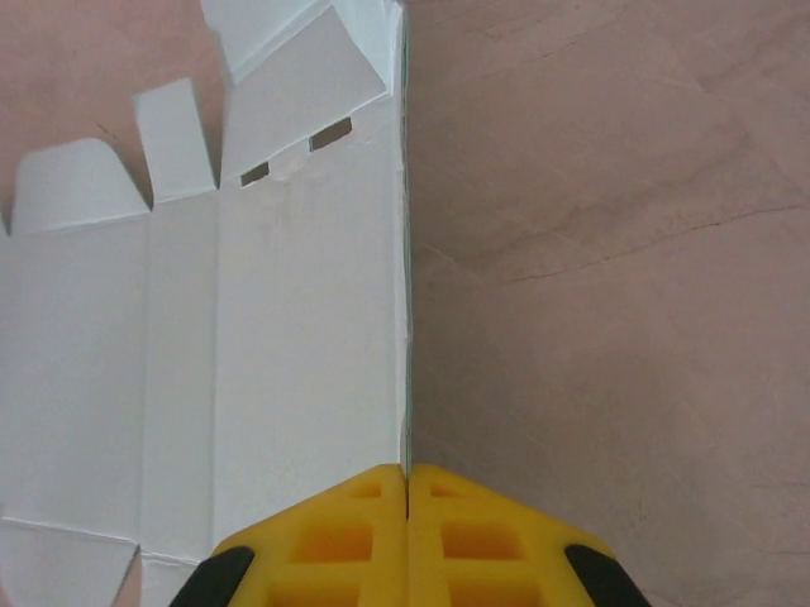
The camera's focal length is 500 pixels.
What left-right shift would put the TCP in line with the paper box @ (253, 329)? 54 millimetres to the left.
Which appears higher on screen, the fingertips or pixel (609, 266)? Pixel (609, 266).
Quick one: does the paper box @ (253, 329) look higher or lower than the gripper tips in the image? Higher.
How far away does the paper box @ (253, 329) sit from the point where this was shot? Approximately 179 millimetres.
